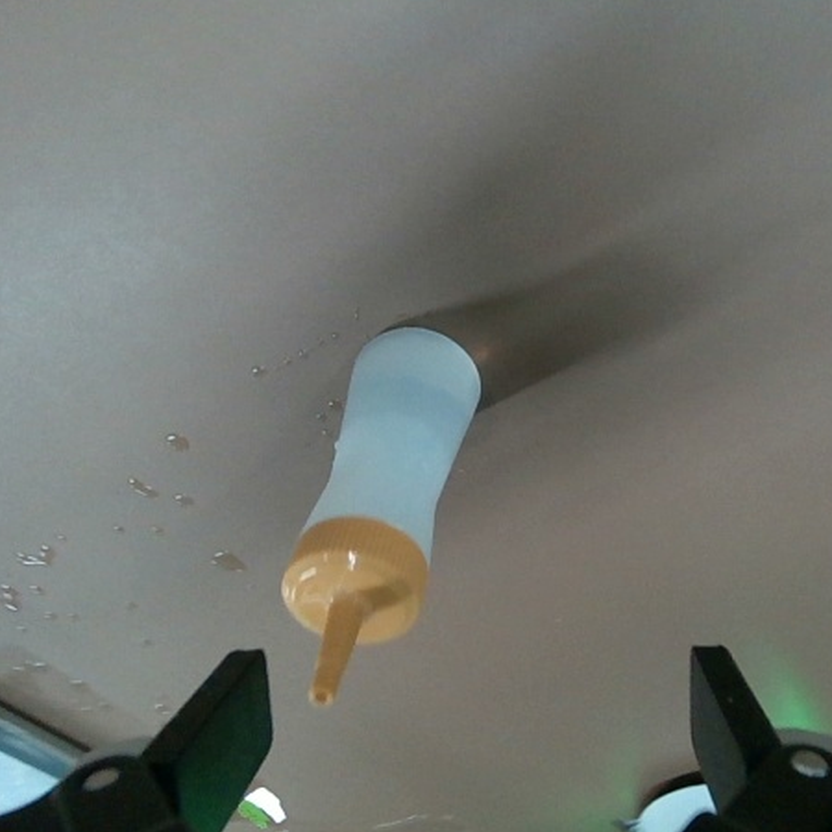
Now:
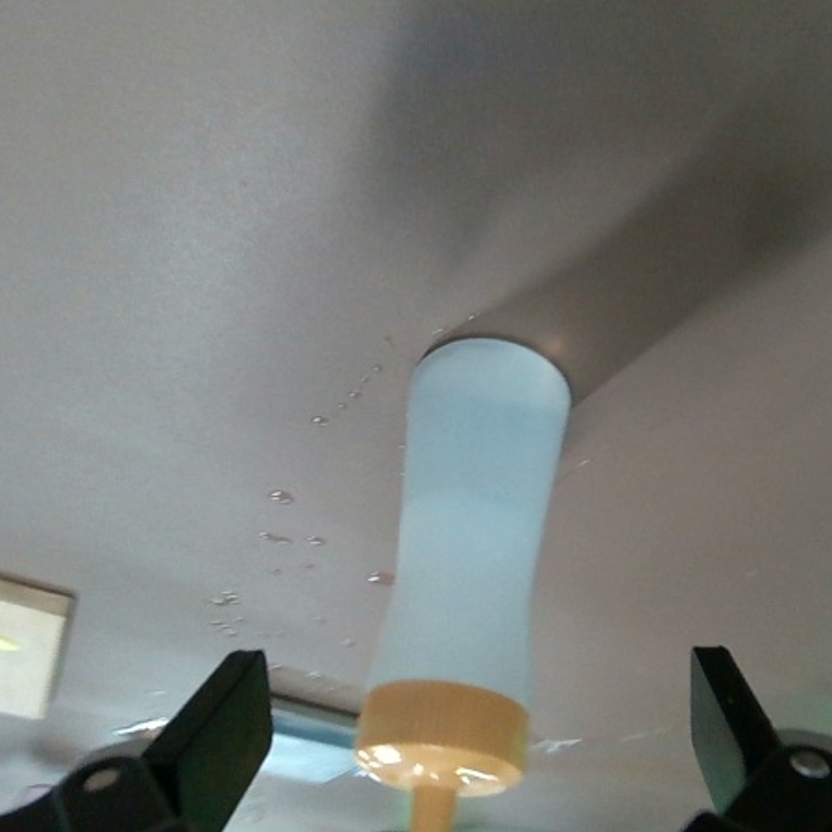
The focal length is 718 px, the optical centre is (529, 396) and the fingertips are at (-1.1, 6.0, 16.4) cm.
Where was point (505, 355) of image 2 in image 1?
[446, 348]
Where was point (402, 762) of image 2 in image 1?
[329, 576]
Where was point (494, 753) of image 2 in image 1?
[410, 578]
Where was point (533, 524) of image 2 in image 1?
[446, 462]
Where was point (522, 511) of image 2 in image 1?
[441, 449]
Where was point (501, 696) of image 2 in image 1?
[417, 547]
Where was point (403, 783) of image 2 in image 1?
[325, 597]
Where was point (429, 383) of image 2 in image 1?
[382, 351]
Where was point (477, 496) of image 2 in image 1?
[414, 425]
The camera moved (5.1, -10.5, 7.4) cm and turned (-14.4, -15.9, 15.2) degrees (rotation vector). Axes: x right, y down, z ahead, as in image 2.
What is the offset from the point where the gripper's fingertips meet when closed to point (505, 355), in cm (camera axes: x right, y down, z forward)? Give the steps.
Same point in image 1: (446, 348)
Lens distortion: small
With the camera's turn undone = (446, 348) rotated by (14.4, 15.9, -15.2) degrees = (611, 158)
Disparity in y = 158 - 355 = -197 px
Pixels from centre = 158 - 396 = -238 px
Depth = (focal length * move down - pixels from centre * move ahead) / disparity = (718 * (-10.5) - (-238) * 7.4) / (-197) = (-7539 - (-1761.2)) / (-197) = -5777.8 / (-197) = 29.3 cm
Right of the camera = (x - centre x) * depth / focal length = (505 - 529) * 29.3 / 718 = -1.0 cm
Down from the camera = (y - centre y) * depth / focal length = (355 - 396) * 29.3 / 718 = -1.7 cm
From the fingertips = (right, down, depth) - fingertips = (-1.0, -1.7, 29.3) - (-1.1, 6.0, 16.4) = (0.1, -7.7, 12.9) cm
If I closed now, would that point be between the fingertips? no
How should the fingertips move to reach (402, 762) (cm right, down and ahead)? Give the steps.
Same point in image 1: (329, 576)
Lens distortion: small
With the camera's turn undone = (329, 576) rotated by (14.4, 15.9, -15.2) degrees = (562, 408)
Disparity in y = 408 - 762 = -354 px
Pixels from centre = 408 - 396 = 12 px
Depth = (focal length * move down - pixels from centre * move ahead) / disparity = (718 * (-10.5) - 12 * 7.4) / (-354) = (-7539 - 88.8) / (-354) = -7627.8 / (-354) = 21.5 cm
Right of the camera = (x - centre x) * depth / focal length = (402 - 529) * 21.5 / 718 = -3.8 cm
Down from the camera = (y - centre y) * depth / focal length = (762 - 396) * 21.5 / 718 = 11.0 cm
From the fingertips = (right, down, depth) - fingertips = (-3.8, 11.0, 21.5) - (-1.1, 6.0, 16.4) = (-2.7, 5.0, 5.1) cm
If I closed now, would that point be between the fingertips? no
